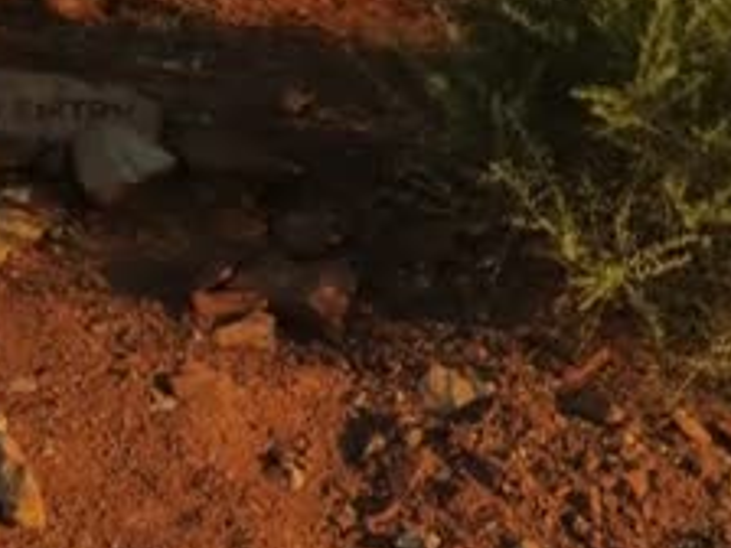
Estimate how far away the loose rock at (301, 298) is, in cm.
400.2
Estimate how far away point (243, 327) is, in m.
3.842
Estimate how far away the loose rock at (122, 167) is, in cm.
433.2
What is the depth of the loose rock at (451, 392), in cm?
375.0
